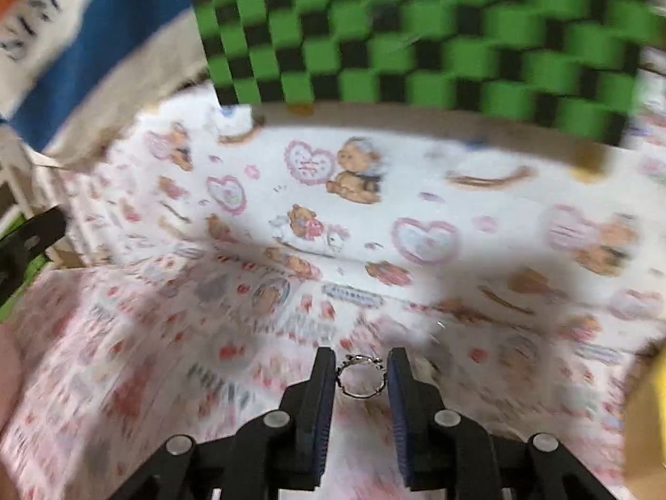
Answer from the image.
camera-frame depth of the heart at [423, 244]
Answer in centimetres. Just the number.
16.7
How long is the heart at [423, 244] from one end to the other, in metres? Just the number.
0.035
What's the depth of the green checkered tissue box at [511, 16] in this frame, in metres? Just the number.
0.065
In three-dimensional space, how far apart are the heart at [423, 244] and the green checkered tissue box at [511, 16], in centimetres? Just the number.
11.9
